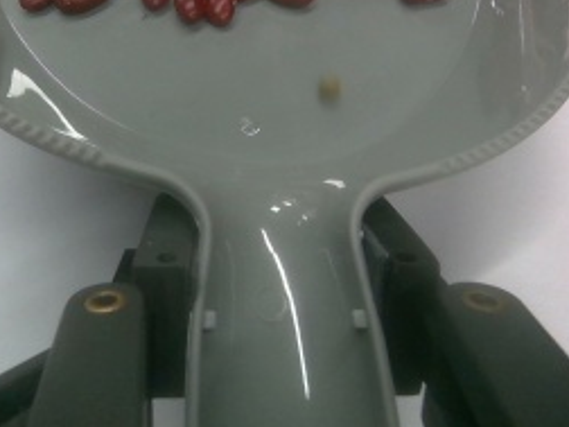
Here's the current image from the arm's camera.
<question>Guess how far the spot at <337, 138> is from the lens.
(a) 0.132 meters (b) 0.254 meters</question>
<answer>a</answer>
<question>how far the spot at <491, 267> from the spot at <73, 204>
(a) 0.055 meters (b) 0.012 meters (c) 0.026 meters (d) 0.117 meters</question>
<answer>d</answer>
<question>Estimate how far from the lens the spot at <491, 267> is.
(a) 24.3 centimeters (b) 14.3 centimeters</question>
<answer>b</answer>
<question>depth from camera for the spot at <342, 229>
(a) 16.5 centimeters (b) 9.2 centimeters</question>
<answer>b</answer>
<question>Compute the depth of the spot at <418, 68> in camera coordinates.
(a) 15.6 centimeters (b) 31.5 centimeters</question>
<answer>a</answer>
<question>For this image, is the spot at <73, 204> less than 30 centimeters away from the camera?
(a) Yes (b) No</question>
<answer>a</answer>
